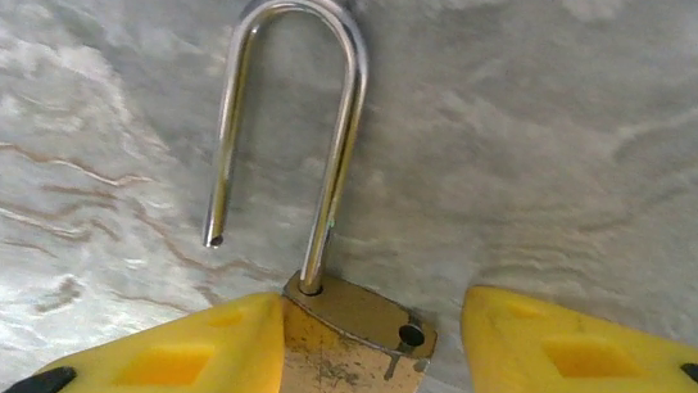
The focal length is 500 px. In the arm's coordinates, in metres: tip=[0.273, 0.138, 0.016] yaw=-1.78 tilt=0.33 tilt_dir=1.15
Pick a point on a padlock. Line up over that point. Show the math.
Padlock: pixel (347, 349)
Going straight down, the gripper lands at: (379, 315)
Error right in the picture ≈ -0.004 m
Error up in the picture ≈ -0.005 m
Picture right, in the arm's axes = (cos(yaw), sin(yaw)) = (cos(-1.78), sin(-1.78)) = (-0.208, -0.978)
Picture up, in the arm's axes = (-sin(yaw), cos(yaw)) = (0.978, -0.208)
Move = error right * picture right + error up * picture up = -0.004 * (-0.208, -0.978) + (-0.005) * (0.978, -0.208) = (-0.004, 0.005) m
Target = tip + move = (0.273, 0.138) + (-0.004, 0.005) = (0.269, 0.143) m
Length of the move = sqrt((-0.004)^2 + 0.005^2) = 0.006 m
Lined up to begin with (within 0.02 m)? 0.006 < 0.02, so yes
